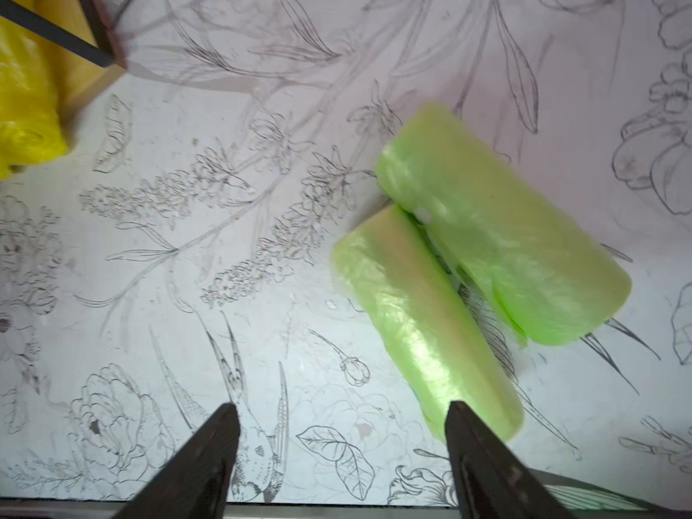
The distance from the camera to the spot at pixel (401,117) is 19 centimeters.
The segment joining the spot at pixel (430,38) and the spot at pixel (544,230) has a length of 13 centimeters.
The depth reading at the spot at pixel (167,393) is 26 centimeters.
